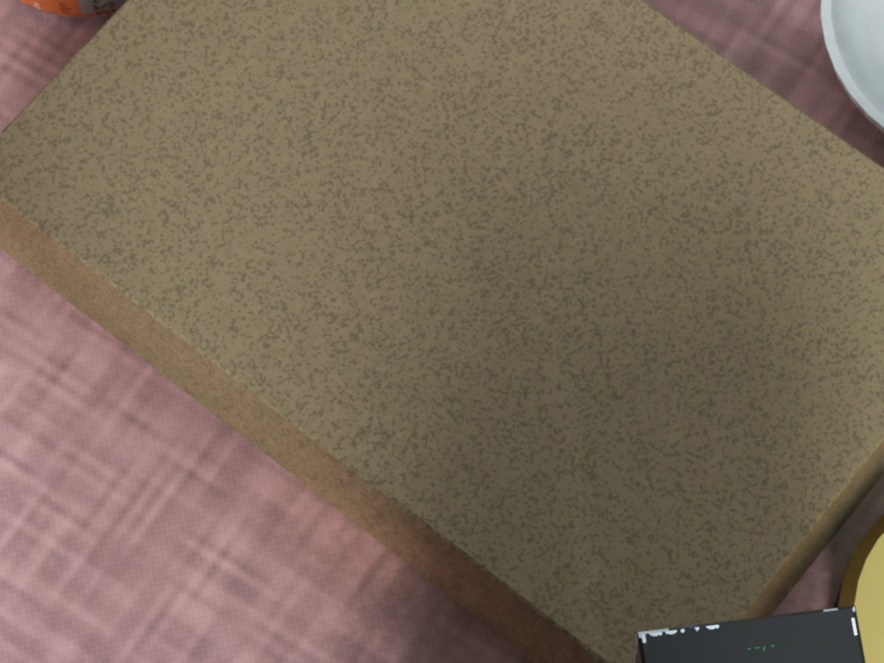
**I need the actual distance from the surface at (550, 157) to the surface at (271, 26), not the on-screen one. (Unit: cm) No need to be exact.**
9 cm

**In the actual world, the surface at (311, 241) is how far from the surface at (502, 374)? (Unit: cm) No need to be exact.**
7 cm

**distance from camera to the surface at (550, 157)? (Unit: cm) No need to be exact.**
85 cm

**Does the gap between the lens and the surface at (105, 397) exceed 160 cm?**
nope

